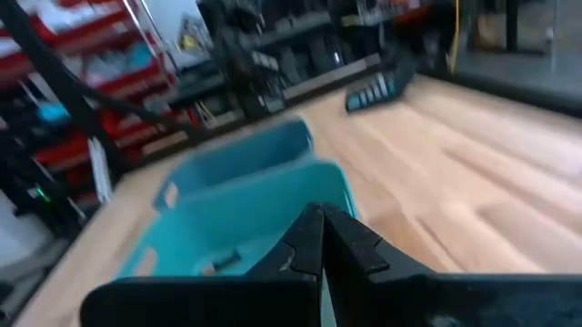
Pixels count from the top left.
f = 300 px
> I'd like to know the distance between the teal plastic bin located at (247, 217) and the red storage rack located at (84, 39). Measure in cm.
233.4 centimeters
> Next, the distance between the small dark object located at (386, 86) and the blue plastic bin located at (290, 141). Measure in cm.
25.6 centimeters
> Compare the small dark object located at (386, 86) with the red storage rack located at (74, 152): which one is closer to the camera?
the small dark object
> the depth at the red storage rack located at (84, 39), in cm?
197.4 centimeters
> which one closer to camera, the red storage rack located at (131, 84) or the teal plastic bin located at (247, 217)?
the teal plastic bin
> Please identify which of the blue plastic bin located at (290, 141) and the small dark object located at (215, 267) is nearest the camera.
the small dark object
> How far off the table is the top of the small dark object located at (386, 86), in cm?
4.7 centimeters
